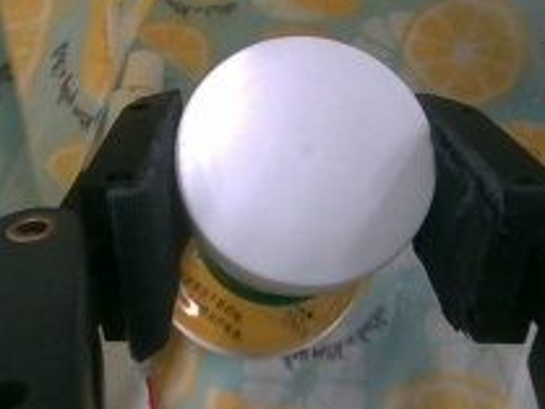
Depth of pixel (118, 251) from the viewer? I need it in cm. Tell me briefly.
Close to 7.7 cm.
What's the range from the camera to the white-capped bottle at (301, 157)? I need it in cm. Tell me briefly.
Looks like 8.1 cm.
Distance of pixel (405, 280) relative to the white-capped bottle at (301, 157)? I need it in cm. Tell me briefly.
Around 12.6 cm, point to point.
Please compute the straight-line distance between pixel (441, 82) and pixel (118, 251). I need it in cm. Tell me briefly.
approx 17.9 cm
